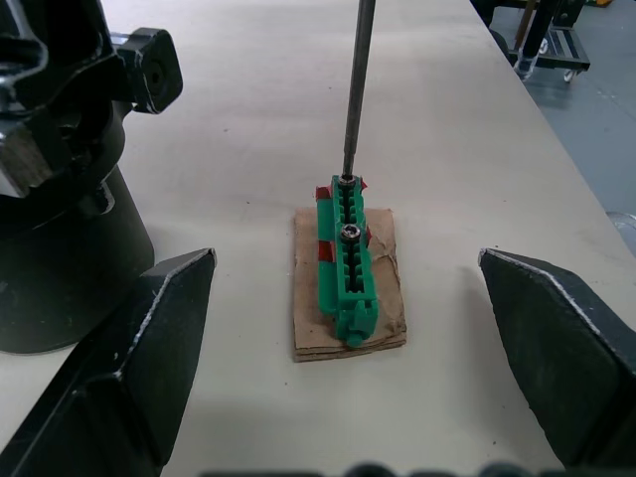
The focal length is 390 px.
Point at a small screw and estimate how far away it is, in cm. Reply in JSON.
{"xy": [350, 233], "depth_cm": 9.2}
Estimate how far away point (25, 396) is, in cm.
8.1
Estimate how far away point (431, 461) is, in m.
0.074
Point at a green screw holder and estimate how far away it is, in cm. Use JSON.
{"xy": [348, 297], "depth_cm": 8.4}
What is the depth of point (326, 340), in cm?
8.8
